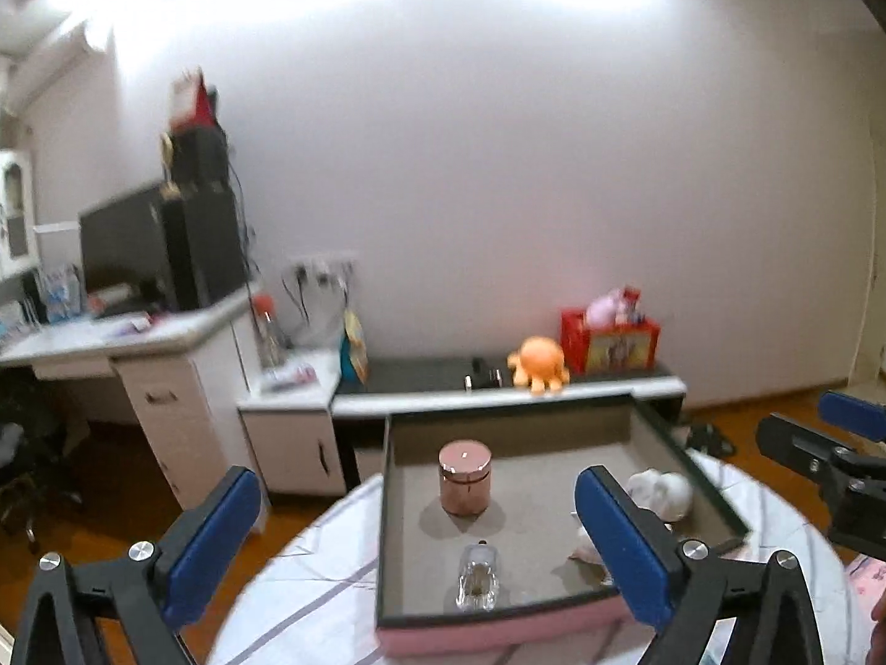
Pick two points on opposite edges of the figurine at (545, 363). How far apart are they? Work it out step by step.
Real span ≈ 15.6 cm
Endpoints: (514, 372), (563, 358)
Apparent span = √((563 - 514)² + (372 - 358)²) = 51 px
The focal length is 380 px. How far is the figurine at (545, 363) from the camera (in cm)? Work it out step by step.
Distance from the camera = focal length · real span / apparent span = 380 · 15.6 / 51 = 116.2 cm
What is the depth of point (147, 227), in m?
1.04
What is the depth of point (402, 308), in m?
1.33
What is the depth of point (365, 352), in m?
1.26
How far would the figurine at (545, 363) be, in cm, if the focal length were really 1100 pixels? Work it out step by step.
Distance from the camera = focal length · real span / apparent span = 1100 · 15.6 / 51 = 336.5 cm
